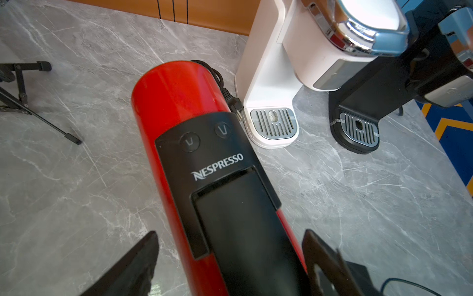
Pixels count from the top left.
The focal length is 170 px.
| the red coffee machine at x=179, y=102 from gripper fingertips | 0.090 m |
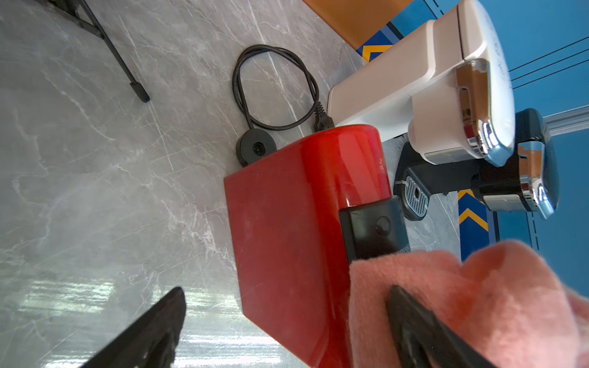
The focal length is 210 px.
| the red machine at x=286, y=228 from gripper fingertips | 0.089 m |
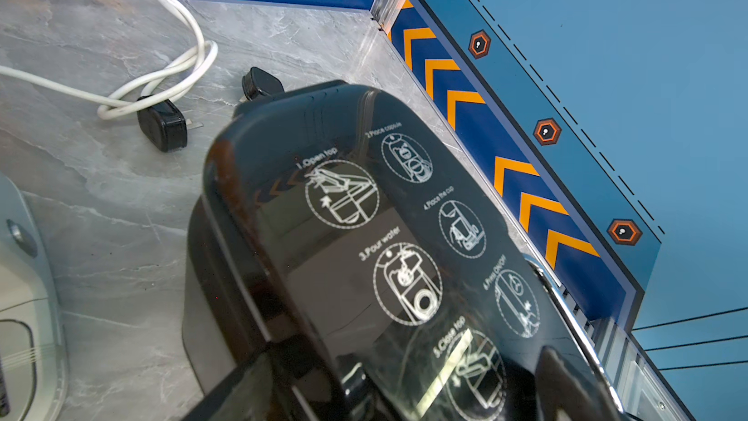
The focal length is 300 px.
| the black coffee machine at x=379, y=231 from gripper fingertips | 0.040 m |
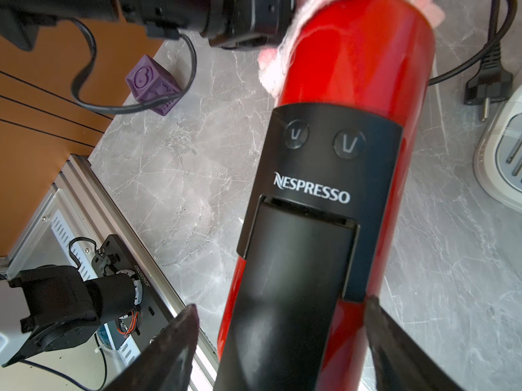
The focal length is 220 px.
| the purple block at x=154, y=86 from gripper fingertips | 0.389 m |
